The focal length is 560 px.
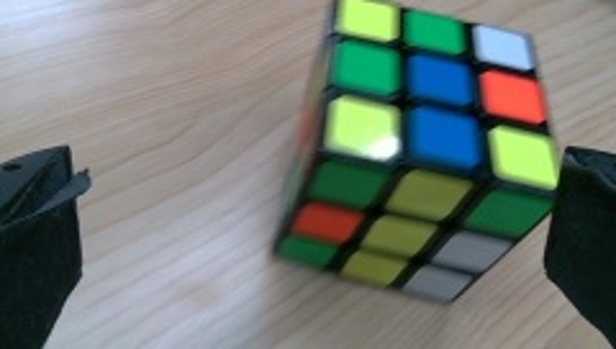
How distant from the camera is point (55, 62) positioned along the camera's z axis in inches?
7.43

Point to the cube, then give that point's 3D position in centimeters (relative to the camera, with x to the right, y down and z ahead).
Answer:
(419, 147), at (2.4, -0.6, 12.4)

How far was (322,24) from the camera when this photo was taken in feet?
0.753

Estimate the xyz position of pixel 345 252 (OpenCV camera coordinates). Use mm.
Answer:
(10, 21, 153)

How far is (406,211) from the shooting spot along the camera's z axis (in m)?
0.134

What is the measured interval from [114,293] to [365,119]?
82 mm

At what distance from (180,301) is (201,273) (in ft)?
0.033

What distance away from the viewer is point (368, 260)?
6.09 inches

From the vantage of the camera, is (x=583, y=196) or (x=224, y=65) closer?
(x=583, y=196)

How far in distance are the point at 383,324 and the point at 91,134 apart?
0.108m

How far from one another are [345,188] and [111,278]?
7.1 centimetres

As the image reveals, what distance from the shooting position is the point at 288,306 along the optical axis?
0.514 feet

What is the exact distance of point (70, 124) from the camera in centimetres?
17.5

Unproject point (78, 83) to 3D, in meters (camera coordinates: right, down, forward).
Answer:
(-0.080, -0.032, 0.186)

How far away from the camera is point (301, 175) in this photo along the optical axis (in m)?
0.137

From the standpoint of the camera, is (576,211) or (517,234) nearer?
(576,211)

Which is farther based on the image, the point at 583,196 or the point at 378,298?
the point at 378,298

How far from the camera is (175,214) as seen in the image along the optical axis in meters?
0.165
